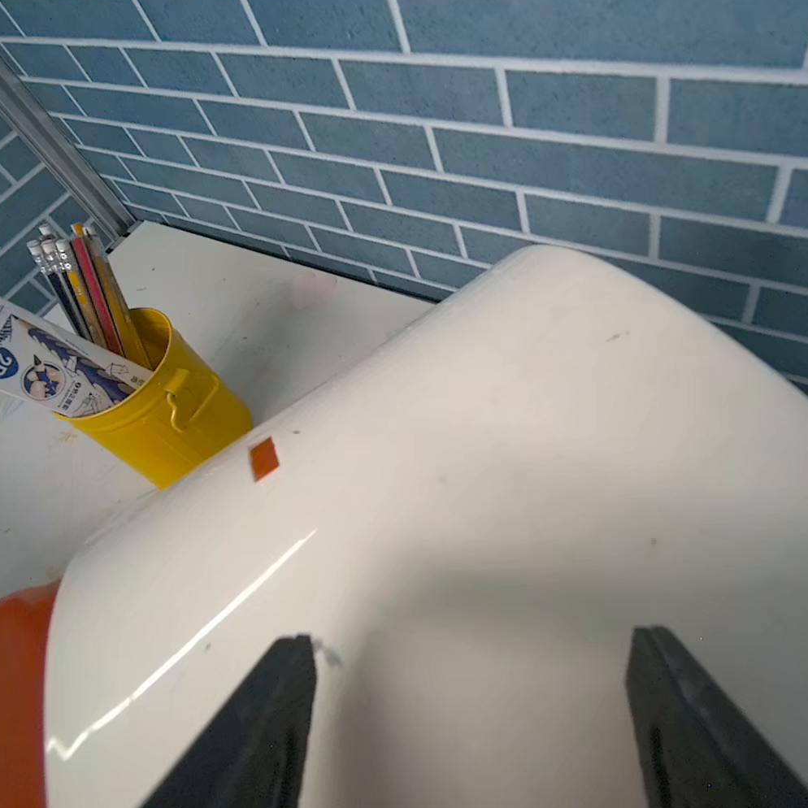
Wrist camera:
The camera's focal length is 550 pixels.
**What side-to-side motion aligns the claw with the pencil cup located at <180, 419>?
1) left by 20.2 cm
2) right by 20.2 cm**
1

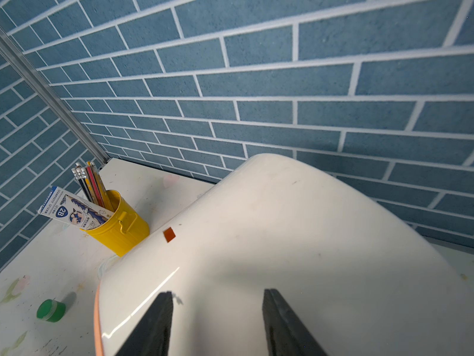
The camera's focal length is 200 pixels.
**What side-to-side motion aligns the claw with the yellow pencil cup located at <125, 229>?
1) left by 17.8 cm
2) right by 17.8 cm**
1

